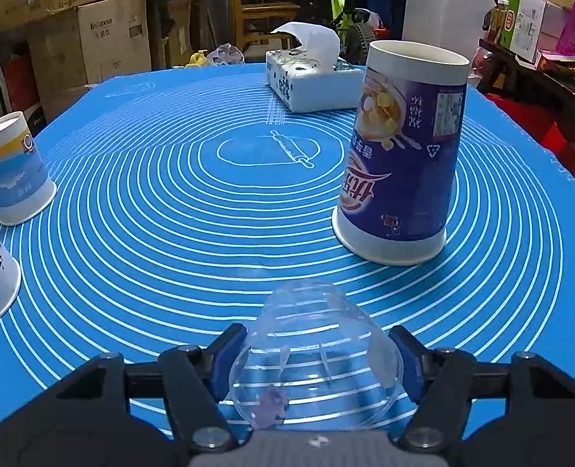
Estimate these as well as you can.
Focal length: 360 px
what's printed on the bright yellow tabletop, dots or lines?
The tabletop is blue, not yellow, and it has white curved lines.
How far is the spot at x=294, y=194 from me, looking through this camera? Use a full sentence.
In this image, the depth of the spot at x=294, y=194 is roughly 27.6 centimetres.
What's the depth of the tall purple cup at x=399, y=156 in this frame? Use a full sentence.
From the viewpoint of this photo, the tall purple cup at x=399, y=156 is 17.8 centimetres away.
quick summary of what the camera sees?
A gripper's black jaws are at a clear plastic object over a blue surface with white curved lines, with a dark purple-blue canister, a tissue box and other cylinders around it.
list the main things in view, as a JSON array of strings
["clear plastic object", "black gripper jaws", "dark purple-blue canister", "tissue box", "partly visible cylinders at left", "blue surface with white lines"]
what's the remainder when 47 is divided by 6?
The remainder is 5.
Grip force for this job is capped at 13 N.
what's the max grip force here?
The grip force cap is 13 N.
